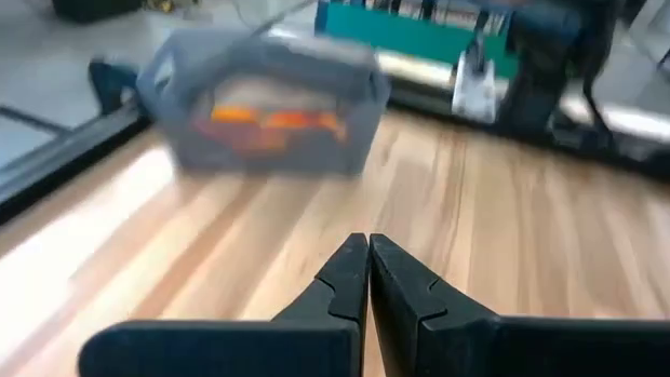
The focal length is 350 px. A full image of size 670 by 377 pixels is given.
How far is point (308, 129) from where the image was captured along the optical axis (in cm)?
28.8

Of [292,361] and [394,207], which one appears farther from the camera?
[394,207]

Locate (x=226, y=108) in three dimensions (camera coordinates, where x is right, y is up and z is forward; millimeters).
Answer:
(-114, 84, 367)

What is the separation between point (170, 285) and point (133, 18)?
351.7 centimetres

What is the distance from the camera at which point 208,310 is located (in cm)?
21.6

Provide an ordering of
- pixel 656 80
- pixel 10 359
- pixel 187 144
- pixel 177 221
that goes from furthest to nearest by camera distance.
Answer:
1. pixel 656 80
2. pixel 187 144
3. pixel 177 221
4. pixel 10 359

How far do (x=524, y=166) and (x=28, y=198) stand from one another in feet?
1.449

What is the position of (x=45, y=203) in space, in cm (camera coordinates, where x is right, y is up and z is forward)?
(-21.9, -1.1, 26.5)

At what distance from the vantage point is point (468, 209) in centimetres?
30.8

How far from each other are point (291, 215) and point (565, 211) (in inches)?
9.86

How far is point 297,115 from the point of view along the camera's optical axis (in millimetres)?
387

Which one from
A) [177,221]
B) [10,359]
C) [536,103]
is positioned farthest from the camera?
[536,103]

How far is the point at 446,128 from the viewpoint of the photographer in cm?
40.9

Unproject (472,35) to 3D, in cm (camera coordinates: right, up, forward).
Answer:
(46.6, 51.9, 117.5)

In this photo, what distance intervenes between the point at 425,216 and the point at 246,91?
265 millimetres

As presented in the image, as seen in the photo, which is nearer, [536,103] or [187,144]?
[187,144]

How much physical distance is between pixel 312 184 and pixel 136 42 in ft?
9.697

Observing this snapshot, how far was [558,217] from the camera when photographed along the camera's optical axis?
12.22 inches

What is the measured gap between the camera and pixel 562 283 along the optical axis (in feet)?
0.841

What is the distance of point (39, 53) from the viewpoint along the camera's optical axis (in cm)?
233.5

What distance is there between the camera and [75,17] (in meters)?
2.725

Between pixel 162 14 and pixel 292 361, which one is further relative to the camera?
pixel 162 14

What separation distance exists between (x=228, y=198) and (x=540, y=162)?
1.061ft
